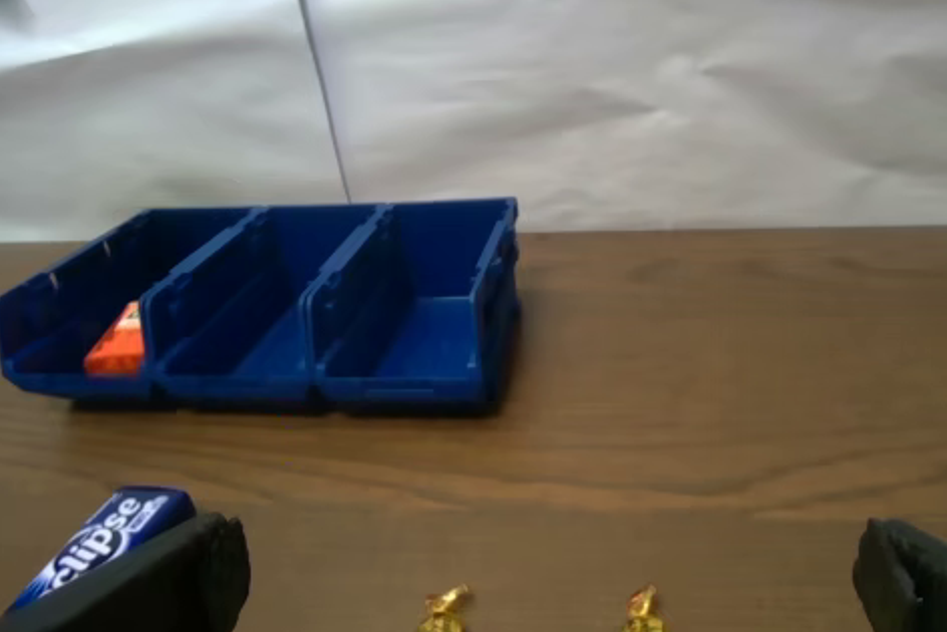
Query: To drag the gold candy at (x=645, y=630) across to the blue candy pack at (x=145, y=510), does it go up or down in the image?
Result: up
Query: Should the gripper move to the right or to the left in order to pull away from the blue candy pack at (x=145, y=510)?
Result: right
Query: Direction check: does moving the gold candy at (x=645, y=630) to the blue candy pack at (x=145, y=510) mean going left or right in the image?
Result: left
